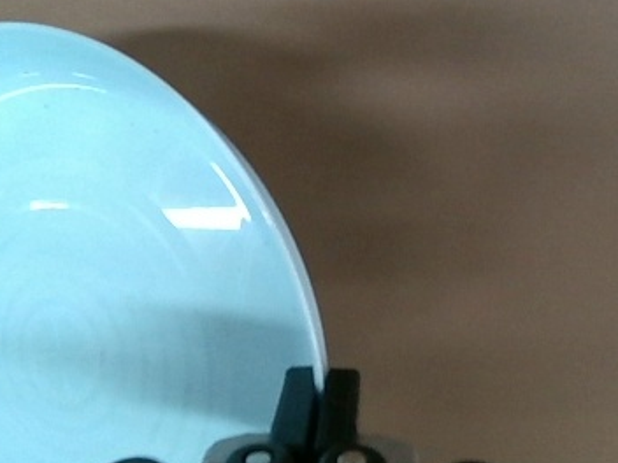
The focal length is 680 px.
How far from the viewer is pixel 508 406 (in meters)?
0.328

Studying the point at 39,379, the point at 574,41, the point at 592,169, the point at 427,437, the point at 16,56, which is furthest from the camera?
the point at 427,437

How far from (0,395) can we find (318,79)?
0.157m

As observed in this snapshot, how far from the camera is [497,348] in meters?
0.316

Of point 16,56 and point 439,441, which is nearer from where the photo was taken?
point 16,56

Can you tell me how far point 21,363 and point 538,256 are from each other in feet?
0.676

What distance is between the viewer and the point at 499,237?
0.294 metres

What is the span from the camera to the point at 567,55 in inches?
10.24

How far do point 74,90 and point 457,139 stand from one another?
15.9cm

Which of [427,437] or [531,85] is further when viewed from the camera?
[427,437]

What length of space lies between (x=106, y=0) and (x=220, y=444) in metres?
0.201

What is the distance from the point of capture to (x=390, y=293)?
0.309 meters

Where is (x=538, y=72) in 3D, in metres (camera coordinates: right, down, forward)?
(0.093, -0.064, 0.264)

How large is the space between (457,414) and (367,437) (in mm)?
210

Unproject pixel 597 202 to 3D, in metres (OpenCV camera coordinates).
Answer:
(0.125, -0.012, 0.284)

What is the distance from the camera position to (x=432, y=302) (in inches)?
12.19

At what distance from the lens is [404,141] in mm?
281

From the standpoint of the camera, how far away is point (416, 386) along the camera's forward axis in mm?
328

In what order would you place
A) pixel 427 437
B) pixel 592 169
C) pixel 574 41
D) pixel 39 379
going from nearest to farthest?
pixel 39 379
pixel 574 41
pixel 592 169
pixel 427 437

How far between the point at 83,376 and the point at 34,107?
7.5 centimetres

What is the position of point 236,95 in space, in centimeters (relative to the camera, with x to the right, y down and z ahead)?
(-3.0, -5.6, 28.0)

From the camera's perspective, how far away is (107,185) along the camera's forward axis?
0.595ft

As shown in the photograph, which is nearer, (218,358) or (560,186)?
(218,358)
